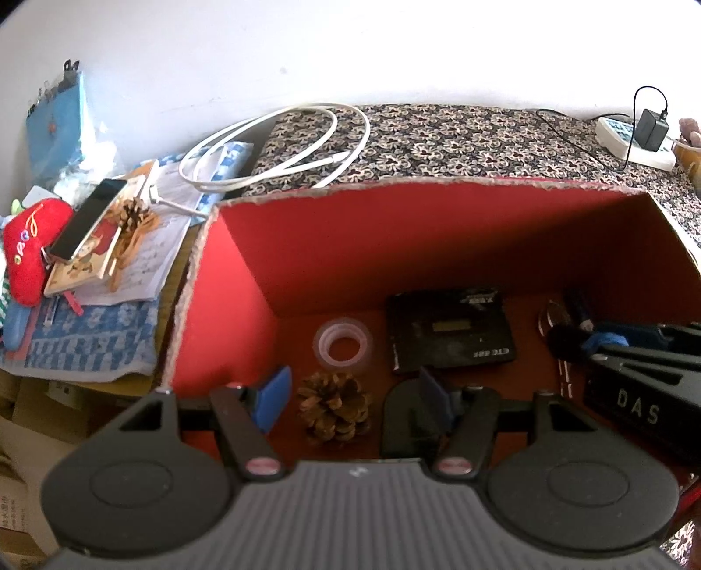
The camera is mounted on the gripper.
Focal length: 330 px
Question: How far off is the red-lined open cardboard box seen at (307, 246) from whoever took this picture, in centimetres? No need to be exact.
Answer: Approx. 19 centimetres

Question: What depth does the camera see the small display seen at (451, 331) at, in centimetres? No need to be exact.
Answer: Approx. 22 centimetres

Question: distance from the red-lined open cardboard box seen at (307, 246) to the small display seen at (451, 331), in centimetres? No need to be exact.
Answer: Approx. 11 centimetres

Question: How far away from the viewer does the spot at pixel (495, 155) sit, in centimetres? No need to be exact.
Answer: Approx. 37 centimetres

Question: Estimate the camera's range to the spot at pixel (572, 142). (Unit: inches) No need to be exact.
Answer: Approx. 15 inches

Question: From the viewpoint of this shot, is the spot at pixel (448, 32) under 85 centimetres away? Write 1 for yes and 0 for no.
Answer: 1

